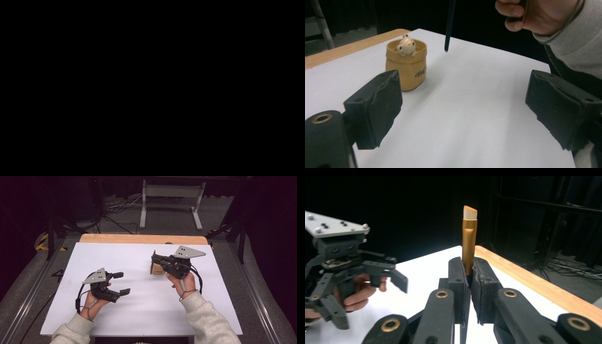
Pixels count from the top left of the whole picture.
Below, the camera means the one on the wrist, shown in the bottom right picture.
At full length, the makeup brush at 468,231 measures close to 4.5 cm.
